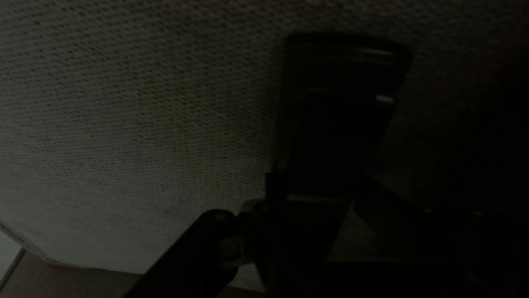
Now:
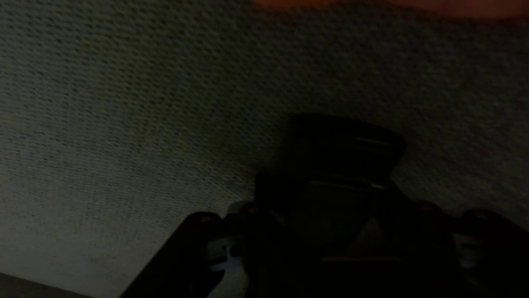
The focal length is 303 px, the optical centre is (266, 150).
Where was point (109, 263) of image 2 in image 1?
[185, 213]
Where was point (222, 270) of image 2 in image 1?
on the gripper
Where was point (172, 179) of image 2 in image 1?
[223, 25]
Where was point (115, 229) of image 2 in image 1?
[178, 151]
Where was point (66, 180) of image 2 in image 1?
[102, 83]
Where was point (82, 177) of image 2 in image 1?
[117, 70]
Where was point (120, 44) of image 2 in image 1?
out of view
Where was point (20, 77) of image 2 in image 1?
out of view
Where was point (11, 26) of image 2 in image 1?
out of view
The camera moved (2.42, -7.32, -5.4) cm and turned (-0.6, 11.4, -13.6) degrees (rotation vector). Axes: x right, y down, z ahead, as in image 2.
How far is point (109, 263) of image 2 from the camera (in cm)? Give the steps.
Same point in image 1: (185, 213)
Lens distortion: small
With the camera's turn undone = (185, 213) rotated by (0.6, -11.4, 13.6) degrees = (103, 185)
Disparity in y = 185 - 263 = -78 px
Pixels from centre = 185 - 150 = 35 px
Depth = (focal length · move down - pixels from centre · move ahead) / disparity = (303 · (-7.32) - 35 · (-5.4)) / (-78) = (-2217.96 - (-189)) / (-78) = -2028.96 / (-78) = 26.0 cm
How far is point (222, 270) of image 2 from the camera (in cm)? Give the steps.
Same point in image 1: it moves with the camera, so can't triangulate
Depth by eye ≈ 11.9 cm
